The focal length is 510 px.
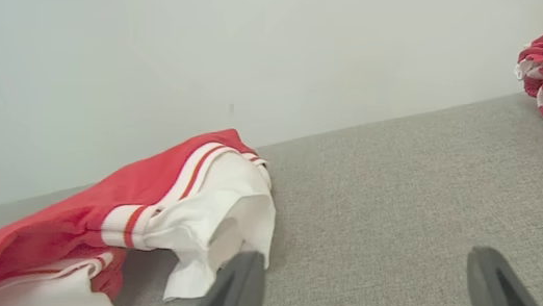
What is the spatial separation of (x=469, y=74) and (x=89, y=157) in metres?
0.47

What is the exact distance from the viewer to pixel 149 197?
0.968ft

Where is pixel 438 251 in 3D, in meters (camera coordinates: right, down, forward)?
(0.085, 0.049, 0.248)

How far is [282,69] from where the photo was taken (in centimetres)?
62.5

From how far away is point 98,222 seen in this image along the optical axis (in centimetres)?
27.0

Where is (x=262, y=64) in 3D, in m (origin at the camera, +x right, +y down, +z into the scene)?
(-0.006, -0.099, 0.627)

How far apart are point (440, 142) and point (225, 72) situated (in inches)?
12.83

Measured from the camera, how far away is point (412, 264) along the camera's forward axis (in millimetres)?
243

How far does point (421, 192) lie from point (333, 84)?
1.090ft

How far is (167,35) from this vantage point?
2.072ft

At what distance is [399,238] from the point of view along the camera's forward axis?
0.27 meters

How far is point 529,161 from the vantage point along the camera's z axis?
306 mm

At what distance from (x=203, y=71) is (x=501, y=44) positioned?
344 millimetres

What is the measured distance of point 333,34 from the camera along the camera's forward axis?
1.981 ft

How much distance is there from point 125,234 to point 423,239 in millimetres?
149

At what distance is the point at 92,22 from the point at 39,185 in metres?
0.22

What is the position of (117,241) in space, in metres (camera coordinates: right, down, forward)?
(-0.074, 0.044, 0.266)

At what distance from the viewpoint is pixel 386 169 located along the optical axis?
13.76 inches
